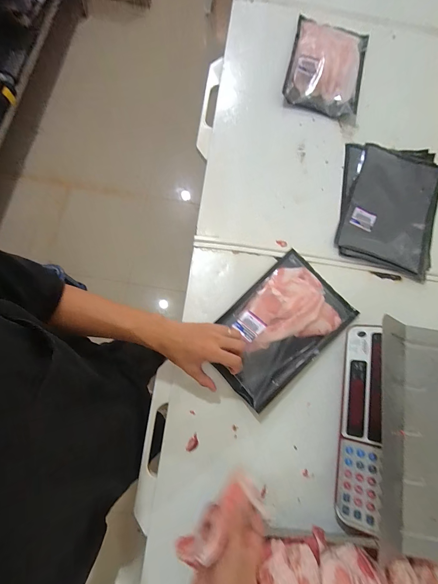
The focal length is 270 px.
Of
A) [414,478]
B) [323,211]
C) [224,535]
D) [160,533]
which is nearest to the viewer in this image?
[224,535]

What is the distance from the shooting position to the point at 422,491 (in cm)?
38.8

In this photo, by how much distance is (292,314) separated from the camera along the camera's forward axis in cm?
54.7

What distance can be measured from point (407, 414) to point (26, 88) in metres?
2.075

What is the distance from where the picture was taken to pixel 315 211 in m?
0.640

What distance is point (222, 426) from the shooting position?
19.29 inches

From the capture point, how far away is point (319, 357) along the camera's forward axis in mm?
530

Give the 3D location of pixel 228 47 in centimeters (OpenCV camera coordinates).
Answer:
(2.3, -63.3, 75.7)

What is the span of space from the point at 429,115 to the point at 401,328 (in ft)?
1.950

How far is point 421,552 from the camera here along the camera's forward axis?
0.364m

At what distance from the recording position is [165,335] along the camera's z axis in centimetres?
43.0

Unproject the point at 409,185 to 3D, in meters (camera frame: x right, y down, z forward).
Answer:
(0.452, -0.248, 0.661)

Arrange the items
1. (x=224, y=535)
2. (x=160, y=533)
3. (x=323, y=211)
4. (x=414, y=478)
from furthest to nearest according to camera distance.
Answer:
(x=323, y=211) > (x=160, y=533) > (x=414, y=478) > (x=224, y=535)

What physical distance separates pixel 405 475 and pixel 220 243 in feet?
1.744

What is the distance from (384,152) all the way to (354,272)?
326 mm

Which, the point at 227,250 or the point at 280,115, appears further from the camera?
the point at 280,115

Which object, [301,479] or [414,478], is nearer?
[414,478]

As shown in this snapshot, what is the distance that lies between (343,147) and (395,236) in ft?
0.830

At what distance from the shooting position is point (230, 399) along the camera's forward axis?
1.649 ft

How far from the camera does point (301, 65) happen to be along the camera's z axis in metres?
0.715

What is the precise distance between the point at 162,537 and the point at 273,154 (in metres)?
0.826

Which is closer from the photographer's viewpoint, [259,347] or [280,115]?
[259,347]

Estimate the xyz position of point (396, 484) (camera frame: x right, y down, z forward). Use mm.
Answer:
(280, 305, 398)
